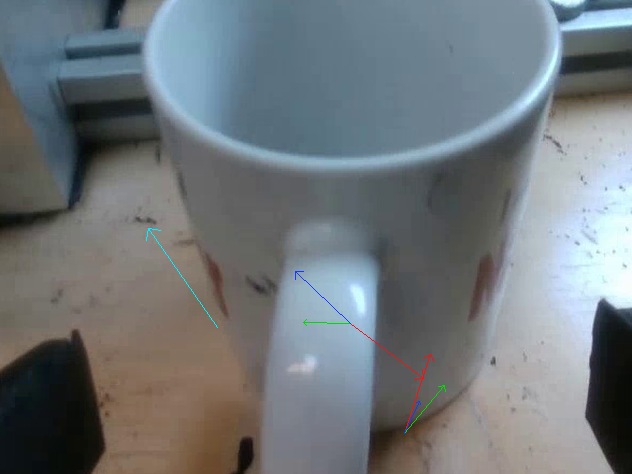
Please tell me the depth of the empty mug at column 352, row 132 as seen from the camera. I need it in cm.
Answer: 17.6 cm.
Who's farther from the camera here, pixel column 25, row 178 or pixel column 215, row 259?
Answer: Pixel column 25, row 178.
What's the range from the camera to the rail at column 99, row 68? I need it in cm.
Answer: 23.1 cm.
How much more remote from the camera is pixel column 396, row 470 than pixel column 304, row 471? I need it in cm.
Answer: 6.9 cm.
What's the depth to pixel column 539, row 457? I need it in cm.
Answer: 16.9 cm.
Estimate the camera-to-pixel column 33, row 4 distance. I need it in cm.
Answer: 21.5 cm.
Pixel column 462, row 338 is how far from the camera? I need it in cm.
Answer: 15.5 cm.
